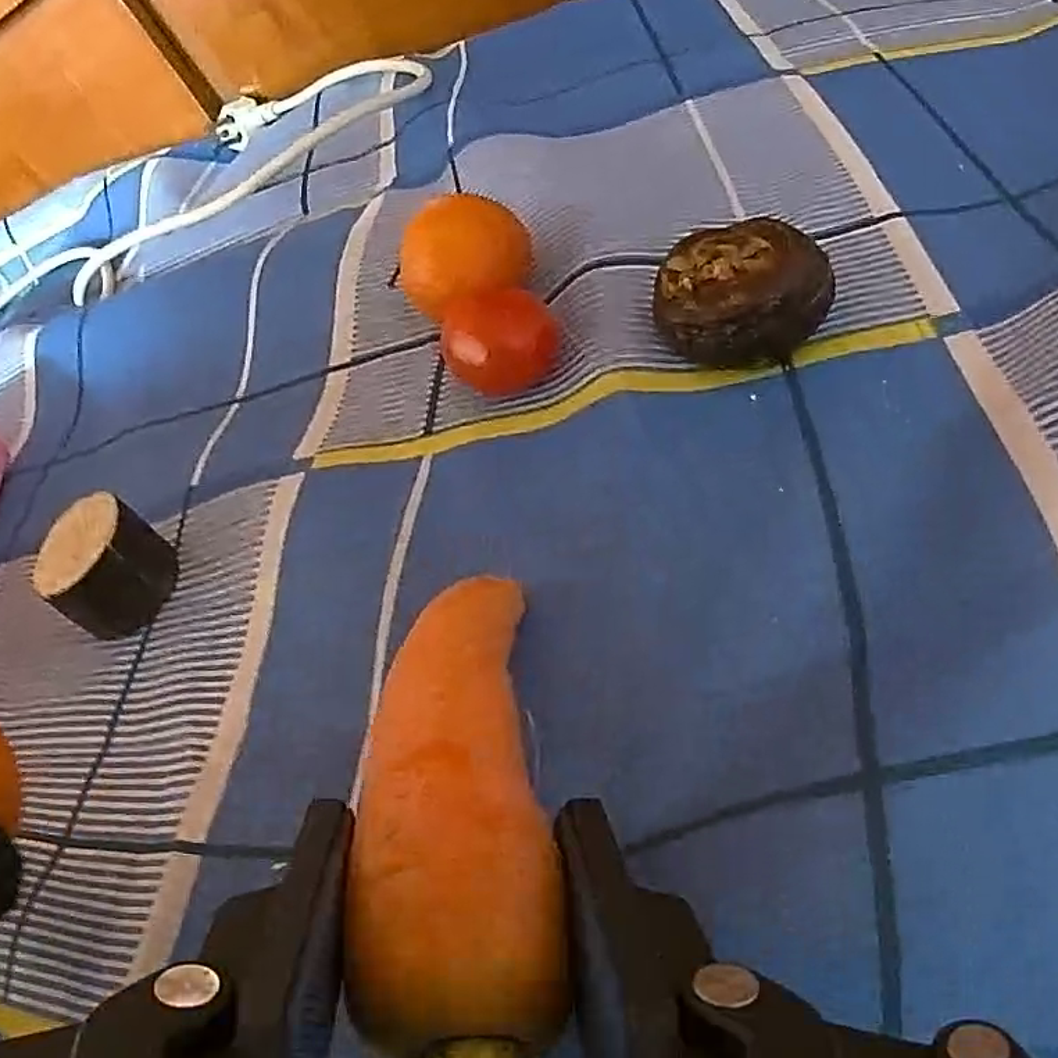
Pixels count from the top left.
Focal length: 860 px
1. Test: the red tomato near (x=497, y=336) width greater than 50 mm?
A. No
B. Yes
A.
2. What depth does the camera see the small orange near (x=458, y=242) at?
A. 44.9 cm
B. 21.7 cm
B.
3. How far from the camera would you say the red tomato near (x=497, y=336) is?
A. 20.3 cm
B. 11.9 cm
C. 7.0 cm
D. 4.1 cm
A.
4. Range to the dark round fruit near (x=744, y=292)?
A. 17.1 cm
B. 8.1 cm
A.
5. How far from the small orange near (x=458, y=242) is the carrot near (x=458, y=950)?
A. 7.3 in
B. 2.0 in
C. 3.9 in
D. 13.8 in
A.
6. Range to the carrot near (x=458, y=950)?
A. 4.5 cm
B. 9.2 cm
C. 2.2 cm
B.
